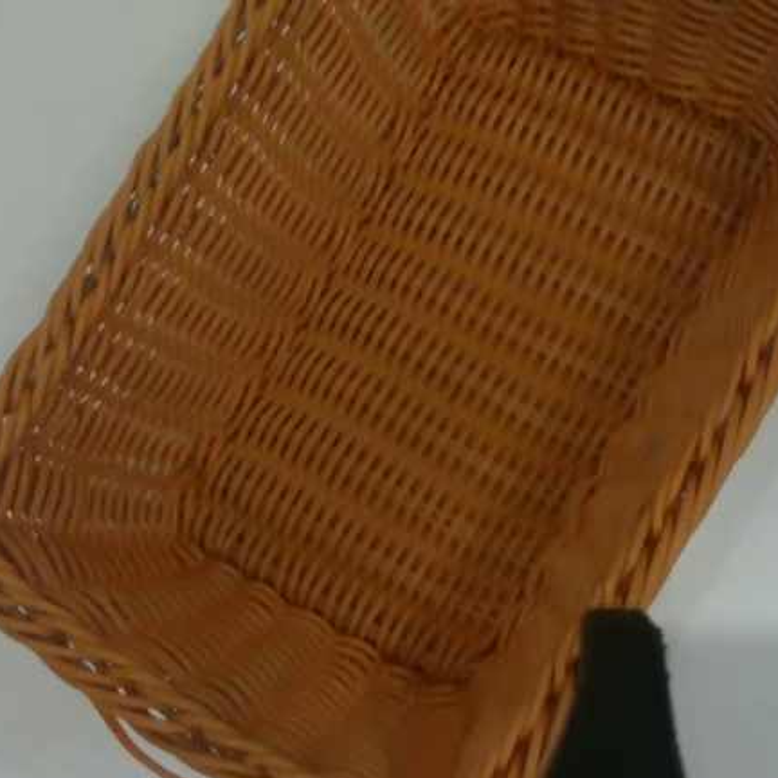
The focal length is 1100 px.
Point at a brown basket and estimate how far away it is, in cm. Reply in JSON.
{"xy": [420, 334], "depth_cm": 40.1}
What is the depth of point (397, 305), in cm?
40.4
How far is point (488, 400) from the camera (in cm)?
39.0
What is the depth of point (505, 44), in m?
0.417
